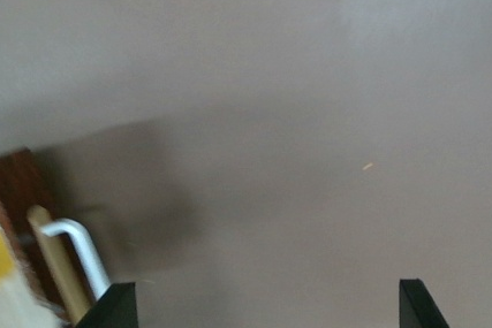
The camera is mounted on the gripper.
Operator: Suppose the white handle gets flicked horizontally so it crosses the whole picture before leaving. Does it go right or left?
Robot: Right
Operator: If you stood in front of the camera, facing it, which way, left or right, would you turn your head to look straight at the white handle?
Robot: Right
